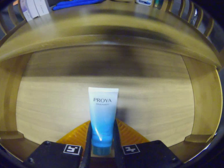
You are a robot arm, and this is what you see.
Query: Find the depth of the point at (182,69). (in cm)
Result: 21.4cm
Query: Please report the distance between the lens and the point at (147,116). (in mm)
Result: 154mm
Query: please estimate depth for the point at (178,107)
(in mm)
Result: 166mm
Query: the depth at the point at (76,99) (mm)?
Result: 154mm
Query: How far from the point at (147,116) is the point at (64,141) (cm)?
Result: 14.5cm
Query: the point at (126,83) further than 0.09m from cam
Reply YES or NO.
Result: YES
